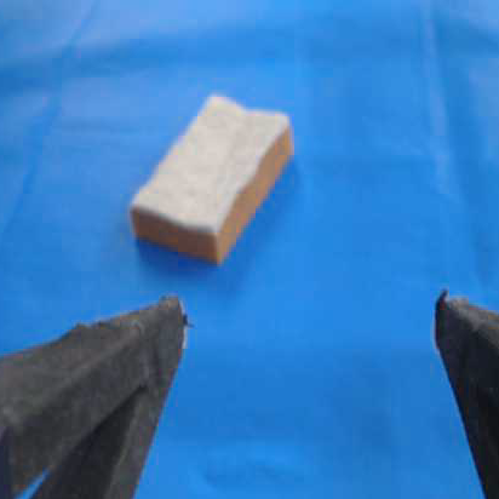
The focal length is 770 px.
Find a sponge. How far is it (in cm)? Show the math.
Location: (214, 176)
Endpoints: (171, 149), (257, 207)
Apparent size = √((257 - 171)² + (207 - 149)²) = 104 px
Actual size ≈ 6.1 cm
Distance = focal length × actual size / apparent size = 770 × 6.1 / 104 = 45.2 cm
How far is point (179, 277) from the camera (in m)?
0.430
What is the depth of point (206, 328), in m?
0.407
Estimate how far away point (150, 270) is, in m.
0.433
